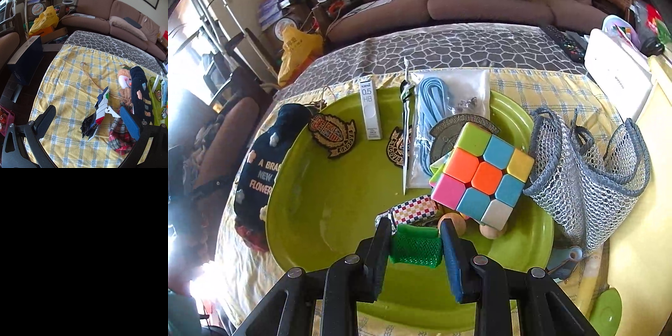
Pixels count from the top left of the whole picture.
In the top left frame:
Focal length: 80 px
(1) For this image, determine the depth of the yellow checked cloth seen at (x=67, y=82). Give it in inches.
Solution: 7.9 inches
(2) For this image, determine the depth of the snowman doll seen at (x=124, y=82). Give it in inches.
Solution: 7.8 inches
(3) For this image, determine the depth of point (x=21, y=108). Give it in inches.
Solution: 18.8 inches
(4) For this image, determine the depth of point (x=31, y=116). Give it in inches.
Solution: 5.4 inches
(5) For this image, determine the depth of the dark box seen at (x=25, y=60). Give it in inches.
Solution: 18.9 inches
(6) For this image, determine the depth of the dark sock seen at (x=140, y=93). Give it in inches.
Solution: 5.4 inches
